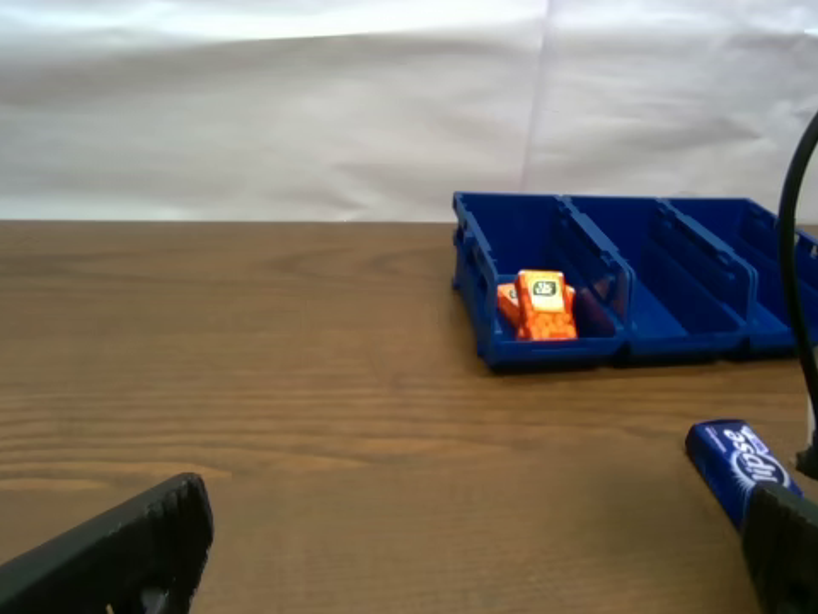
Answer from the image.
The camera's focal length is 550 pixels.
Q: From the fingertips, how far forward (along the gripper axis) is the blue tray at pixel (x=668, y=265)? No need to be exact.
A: ~40 centimetres
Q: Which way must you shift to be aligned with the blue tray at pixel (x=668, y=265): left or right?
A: right
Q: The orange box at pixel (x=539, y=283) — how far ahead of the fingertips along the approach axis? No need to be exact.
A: ~31 centimetres
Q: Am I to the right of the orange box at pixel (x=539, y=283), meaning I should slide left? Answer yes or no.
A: no
